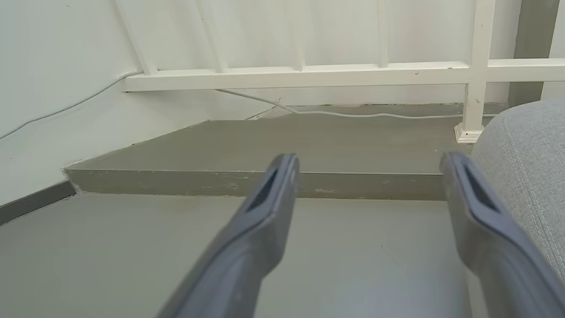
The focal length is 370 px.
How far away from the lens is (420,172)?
72.1 cm

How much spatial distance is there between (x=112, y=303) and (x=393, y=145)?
63.6 centimetres

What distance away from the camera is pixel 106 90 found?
97.1 centimetres

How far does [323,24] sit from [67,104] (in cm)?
64.1

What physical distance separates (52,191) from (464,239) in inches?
44.56

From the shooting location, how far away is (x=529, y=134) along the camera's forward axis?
1.166 ft

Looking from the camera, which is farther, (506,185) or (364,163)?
(364,163)

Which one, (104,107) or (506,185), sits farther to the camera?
(104,107)

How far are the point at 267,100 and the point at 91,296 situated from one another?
593mm

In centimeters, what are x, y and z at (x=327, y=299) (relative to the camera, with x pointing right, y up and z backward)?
(7.7, -23.6, -62.1)

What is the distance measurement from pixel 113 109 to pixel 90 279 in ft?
1.386

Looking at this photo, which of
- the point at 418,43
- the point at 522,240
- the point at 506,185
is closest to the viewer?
the point at 522,240

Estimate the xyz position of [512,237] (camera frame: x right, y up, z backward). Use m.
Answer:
(0.048, -0.017, -0.068)

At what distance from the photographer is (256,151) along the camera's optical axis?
3.023 feet

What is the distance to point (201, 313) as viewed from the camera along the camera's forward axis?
67 mm

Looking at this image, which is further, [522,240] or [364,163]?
[364,163]

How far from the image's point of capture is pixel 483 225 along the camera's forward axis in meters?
0.073

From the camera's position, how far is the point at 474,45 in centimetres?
65.9

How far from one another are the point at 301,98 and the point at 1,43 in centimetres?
67.5

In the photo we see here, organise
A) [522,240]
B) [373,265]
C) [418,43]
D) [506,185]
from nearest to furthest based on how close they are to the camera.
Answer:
[522,240] < [506,185] < [373,265] < [418,43]

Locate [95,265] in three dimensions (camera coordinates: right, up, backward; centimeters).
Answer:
(-36.5, -21.1, -81.5)

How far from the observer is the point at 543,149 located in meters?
0.326

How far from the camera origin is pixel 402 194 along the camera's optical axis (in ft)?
2.486
